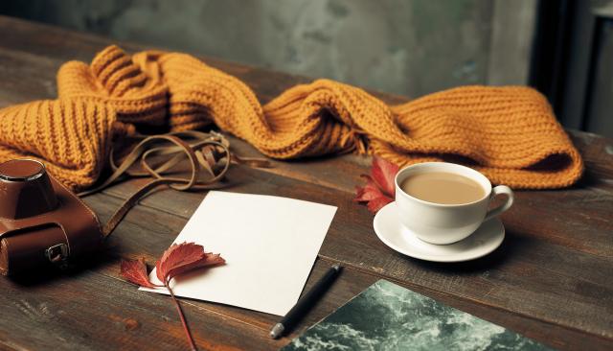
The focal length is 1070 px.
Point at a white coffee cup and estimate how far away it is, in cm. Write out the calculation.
Location: (446, 214)
Edge pixels: (397, 207), (511, 204)
Span in pixels = √((511 − 397)² + (207 − 204)²) = 114 px
Real span ≈ 12.4 cm
Distance = focal length × real span / span in pixels = 1070 × 12.4 / 114 = 116.4 cm
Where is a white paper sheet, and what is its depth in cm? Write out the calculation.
Location: (254, 248)
Edge pixels: (143, 289), (329, 225)
Span in pixels = √((329 − 143)² + (289 − 225)²) = 197 px
Real span ≈ 22.4 cm
Distance = focal length × real span / span in pixels = 1070 × 22.4 / 197 = 121.7 cm
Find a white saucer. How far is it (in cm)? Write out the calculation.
Location: (433, 250)
Edge pixels: (374, 231), (499, 245)
Span in pixels = √((499 − 374)² + (245 − 231)²) = 126 px
Real span ≈ 14.0 cm
Distance = focal length × real span / span in pixels = 1070 × 14.0 / 126 = 118.9 cm
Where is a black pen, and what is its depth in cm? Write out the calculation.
Location: (305, 302)
Edge pixels: (272, 338), (339, 266)
Span in pixels = √((339 − 272)² + (338 − 266)²) = 98 px
Real span ≈ 10.2 cm
Distance = focal length × real span / span in pixels = 1070 × 10.2 / 98 = 111.4 cm
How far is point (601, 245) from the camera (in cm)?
122.0
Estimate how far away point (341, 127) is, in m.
1.45
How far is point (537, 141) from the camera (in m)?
1.37
